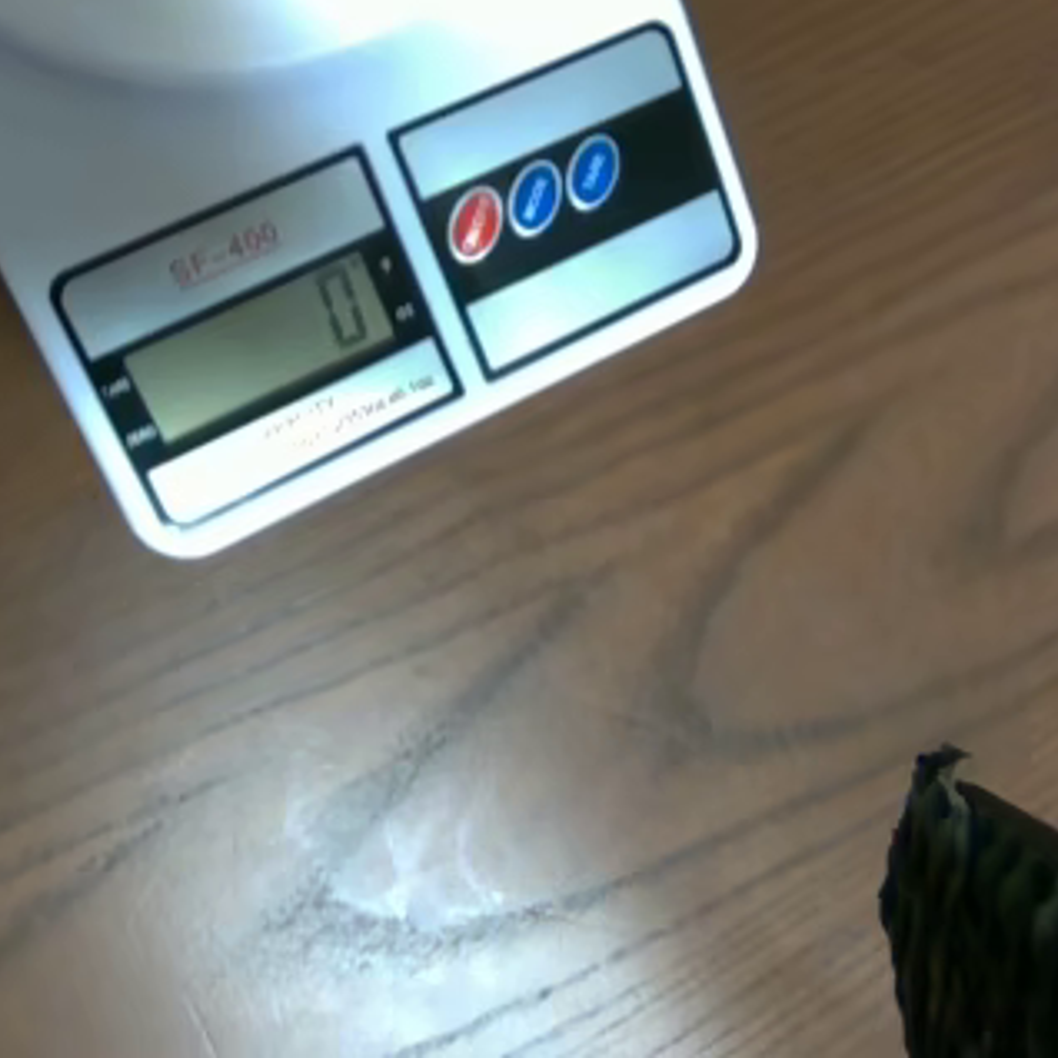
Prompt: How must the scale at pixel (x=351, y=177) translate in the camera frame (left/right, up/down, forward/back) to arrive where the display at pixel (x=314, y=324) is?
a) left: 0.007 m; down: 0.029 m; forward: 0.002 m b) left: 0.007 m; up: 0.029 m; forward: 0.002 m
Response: a)

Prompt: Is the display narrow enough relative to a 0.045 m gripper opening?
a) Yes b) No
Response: a)

